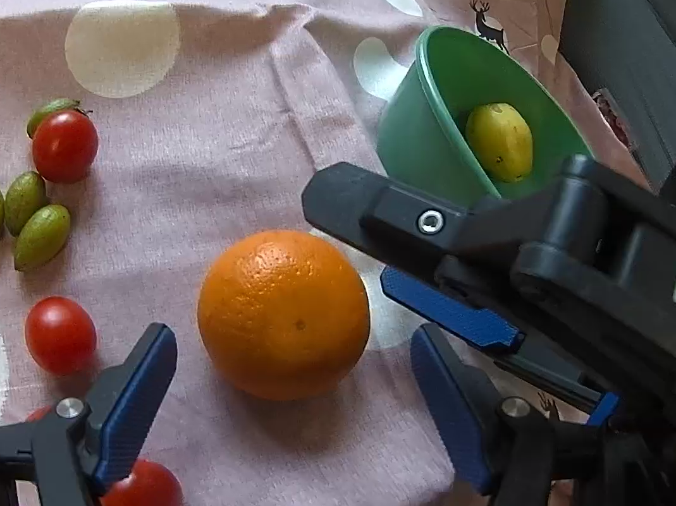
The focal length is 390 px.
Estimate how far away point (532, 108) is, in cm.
26.7
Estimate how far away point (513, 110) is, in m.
0.257
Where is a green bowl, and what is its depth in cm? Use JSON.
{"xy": [458, 71], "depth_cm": 24.9}
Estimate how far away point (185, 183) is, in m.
0.178
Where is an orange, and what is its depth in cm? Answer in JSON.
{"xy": [282, 307], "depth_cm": 12.0}
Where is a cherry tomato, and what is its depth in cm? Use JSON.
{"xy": [64, 145], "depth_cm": 13.9}
